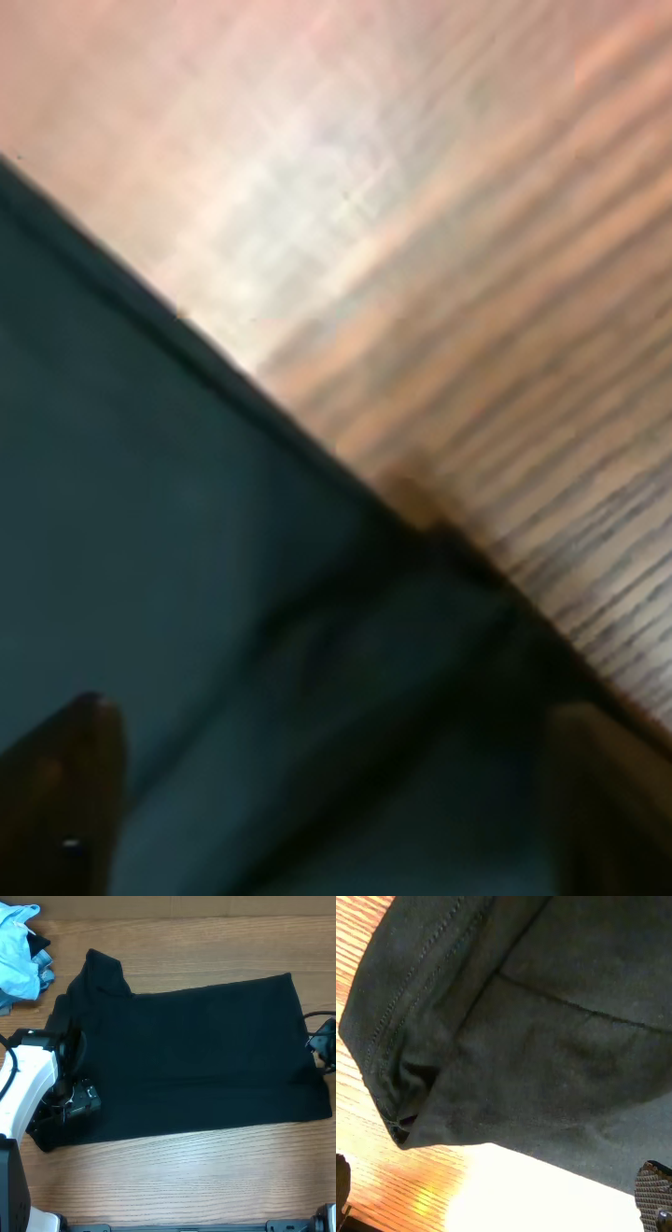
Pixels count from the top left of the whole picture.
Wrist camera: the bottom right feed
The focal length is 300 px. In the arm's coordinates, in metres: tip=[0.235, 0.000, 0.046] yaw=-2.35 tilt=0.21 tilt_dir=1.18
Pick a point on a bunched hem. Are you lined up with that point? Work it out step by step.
Bunched hem: pixel (405, 1097)
Spot straight below the gripper: (516, 1077)
Gap right in the picture ~ -0.058 m
Gap up in the picture ~ -0.019 m
Picture right, in the arm's axes = (cos(yaw), sin(yaw)) = (cos(-2.35), sin(-2.35)) = (-0.703, -0.711)
Picture up, in the arm's axes = (-sin(yaw), cos(yaw)) = (0.711, -0.703)
Move = gap right * picture right + gap up * picture up = -0.058 * (-0.703, -0.711) + (-0.019) * (0.711, -0.703) = (0.027, 0.055) m
Goal = tip + move = (0.235, 0.000) + (0.027, 0.055) = (0.262, 0.055) m
Length of the move = sqrt(0.027**2 + 0.055**2) = 0.061 m
Lined up (within 0.02 m)? 0.061 >= 0.02, so no
